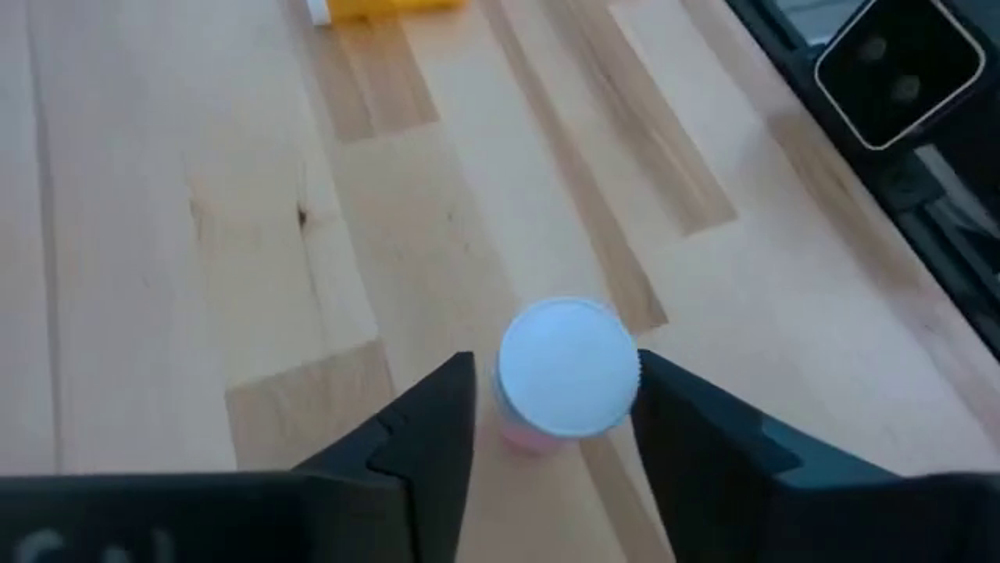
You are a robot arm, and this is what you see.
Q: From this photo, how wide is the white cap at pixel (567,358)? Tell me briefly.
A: Close to 2.6 cm.
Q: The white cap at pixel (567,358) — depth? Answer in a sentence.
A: It's 9.3 cm away.
